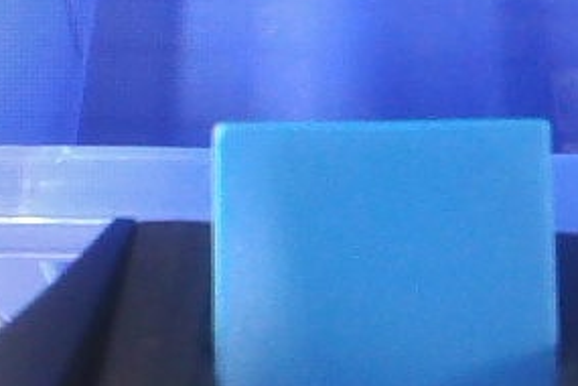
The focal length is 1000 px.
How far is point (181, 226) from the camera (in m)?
0.110
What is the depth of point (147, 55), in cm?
40.4
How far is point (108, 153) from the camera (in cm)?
19.6
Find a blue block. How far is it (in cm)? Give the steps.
Pixel: (386, 250)
Edges: (216, 299), (555, 293)
Span in the image = √((555 − 216)² + (299 − 293)²) = 339 px
Real span ≈ 3.3 cm
Depth = focal length × real span / span in the image = 1000 × 3.3 / 339 = 9.7 cm
